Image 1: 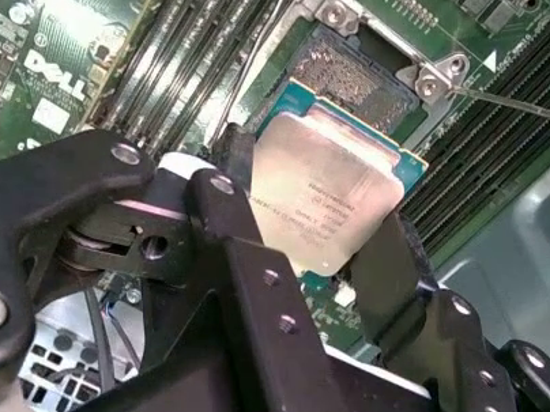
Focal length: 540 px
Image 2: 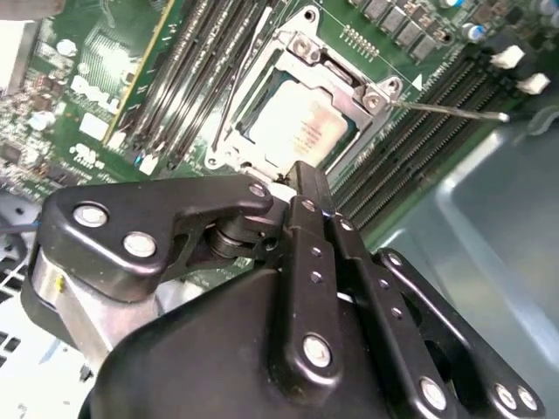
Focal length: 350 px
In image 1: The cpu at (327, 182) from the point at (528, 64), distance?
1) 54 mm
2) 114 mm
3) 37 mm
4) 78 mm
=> 2
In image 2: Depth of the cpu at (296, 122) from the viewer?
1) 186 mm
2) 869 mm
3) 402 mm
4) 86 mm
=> 1
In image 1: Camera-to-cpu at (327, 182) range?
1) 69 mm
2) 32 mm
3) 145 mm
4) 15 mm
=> 3
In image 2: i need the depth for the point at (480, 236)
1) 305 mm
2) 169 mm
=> 2
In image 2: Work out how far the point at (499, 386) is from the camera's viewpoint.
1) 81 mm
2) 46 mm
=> 1
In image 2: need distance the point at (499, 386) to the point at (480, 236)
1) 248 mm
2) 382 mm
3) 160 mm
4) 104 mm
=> 4
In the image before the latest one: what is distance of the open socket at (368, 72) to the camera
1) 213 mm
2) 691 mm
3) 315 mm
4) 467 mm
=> 1
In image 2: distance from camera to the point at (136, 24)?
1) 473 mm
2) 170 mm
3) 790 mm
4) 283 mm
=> 2
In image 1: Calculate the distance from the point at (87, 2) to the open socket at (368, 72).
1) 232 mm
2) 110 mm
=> 2
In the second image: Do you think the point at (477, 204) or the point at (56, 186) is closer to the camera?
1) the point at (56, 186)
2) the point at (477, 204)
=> 2
